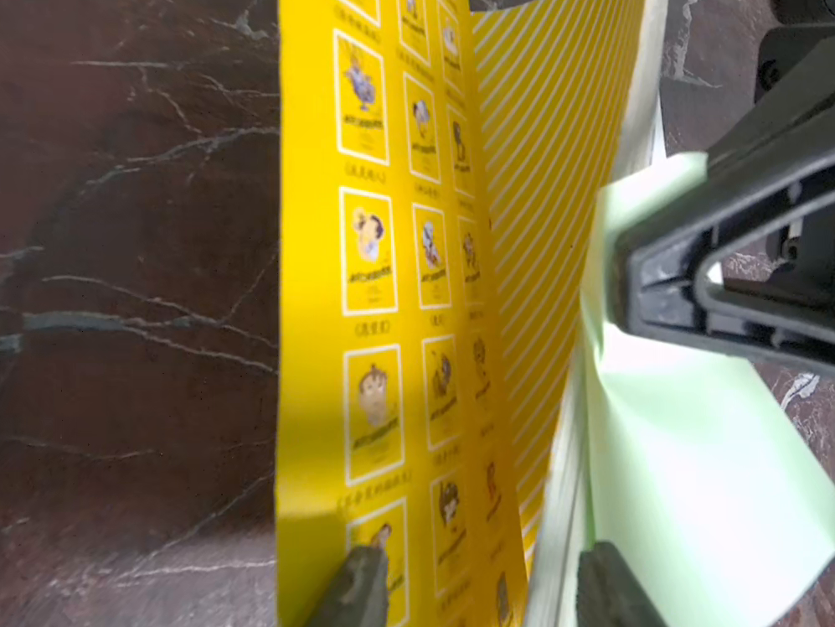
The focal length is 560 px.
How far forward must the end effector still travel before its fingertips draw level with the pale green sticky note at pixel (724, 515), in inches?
0.4
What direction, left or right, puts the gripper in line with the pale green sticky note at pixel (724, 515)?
right
